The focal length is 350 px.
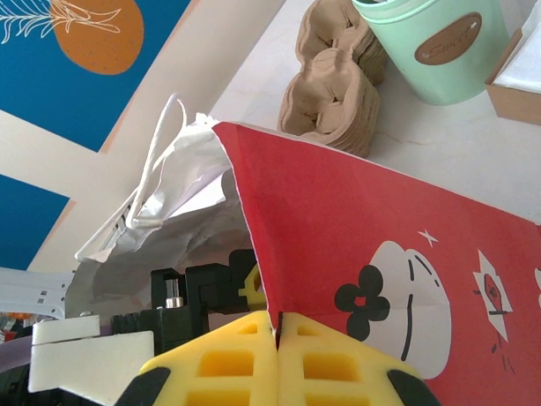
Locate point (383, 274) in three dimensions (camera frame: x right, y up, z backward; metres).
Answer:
(0.041, -0.026, -0.125)

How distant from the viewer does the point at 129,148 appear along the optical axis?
0.785 m

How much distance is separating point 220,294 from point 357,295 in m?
0.067

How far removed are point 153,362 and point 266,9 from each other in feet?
2.800

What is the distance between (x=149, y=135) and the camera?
793mm

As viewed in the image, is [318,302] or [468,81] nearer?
[318,302]

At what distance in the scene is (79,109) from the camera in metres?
0.693

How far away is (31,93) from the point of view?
25.24 inches

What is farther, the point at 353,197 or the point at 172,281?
the point at 172,281

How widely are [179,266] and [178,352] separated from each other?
107 millimetres

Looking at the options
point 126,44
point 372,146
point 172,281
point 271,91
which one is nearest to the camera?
point 172,281

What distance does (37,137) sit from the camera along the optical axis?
0.683m

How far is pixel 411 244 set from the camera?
5.66 inches

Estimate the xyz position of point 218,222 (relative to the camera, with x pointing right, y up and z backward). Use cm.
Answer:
(-2.3, -0.9, -15.5)

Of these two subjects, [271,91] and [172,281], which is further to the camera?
[271,91]

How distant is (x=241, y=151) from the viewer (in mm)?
106

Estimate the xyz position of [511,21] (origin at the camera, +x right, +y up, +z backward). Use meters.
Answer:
(0.257, 0.193, -0.366)

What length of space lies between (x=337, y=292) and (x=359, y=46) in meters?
0.351

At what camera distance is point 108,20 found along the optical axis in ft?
2.110

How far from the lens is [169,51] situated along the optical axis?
2.376 feet

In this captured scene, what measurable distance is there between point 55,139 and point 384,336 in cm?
77.4

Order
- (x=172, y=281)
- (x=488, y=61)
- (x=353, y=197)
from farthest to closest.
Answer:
(x=488, y=61)
(x=172, y=281)
(x=353, y=197)

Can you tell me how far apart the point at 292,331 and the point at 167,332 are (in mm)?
84
